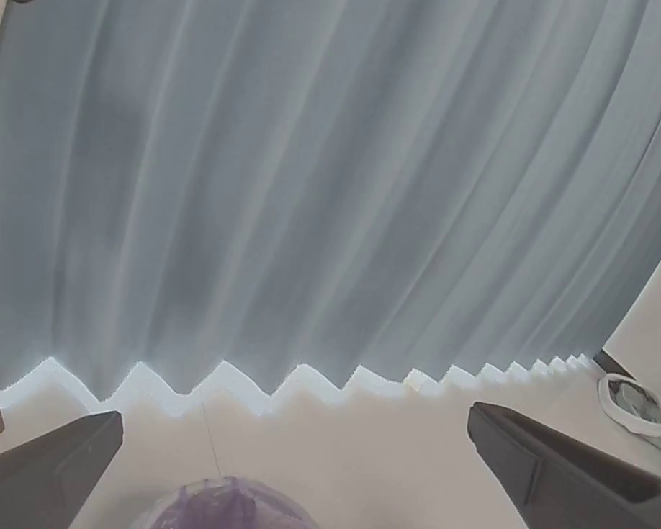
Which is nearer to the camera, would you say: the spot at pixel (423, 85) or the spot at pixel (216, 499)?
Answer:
The spot at pixel (216, 499)
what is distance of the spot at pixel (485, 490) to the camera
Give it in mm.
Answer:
882 mm
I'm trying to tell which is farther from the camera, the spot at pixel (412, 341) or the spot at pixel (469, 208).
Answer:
The spot at pixel (412, 341)
